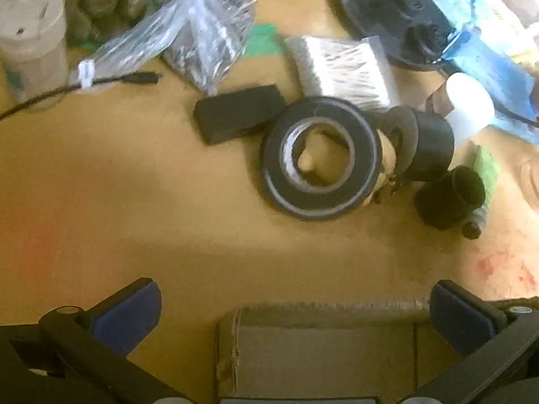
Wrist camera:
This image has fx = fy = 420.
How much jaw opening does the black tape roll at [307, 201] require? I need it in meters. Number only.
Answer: 0.075
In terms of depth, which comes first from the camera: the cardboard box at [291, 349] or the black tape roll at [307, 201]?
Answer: cardboard box
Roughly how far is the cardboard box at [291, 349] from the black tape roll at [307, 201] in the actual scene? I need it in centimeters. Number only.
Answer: 9.0
